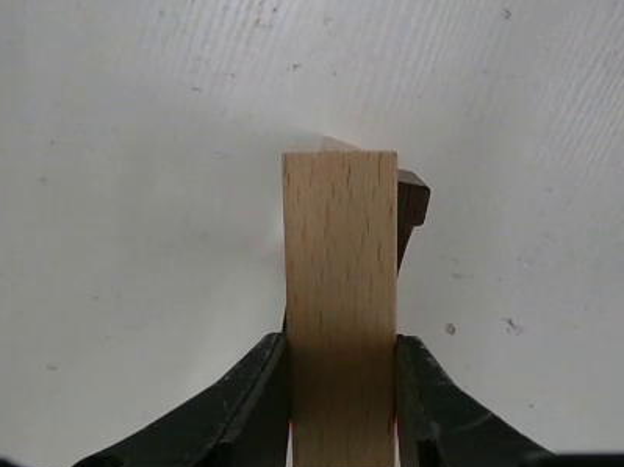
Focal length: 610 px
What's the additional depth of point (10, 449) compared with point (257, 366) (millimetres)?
About 161 mm.
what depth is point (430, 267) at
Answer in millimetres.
Around 255 mm.
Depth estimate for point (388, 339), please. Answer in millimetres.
135 mm or so.
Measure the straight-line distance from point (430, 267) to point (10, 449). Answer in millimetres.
205 mm or so.
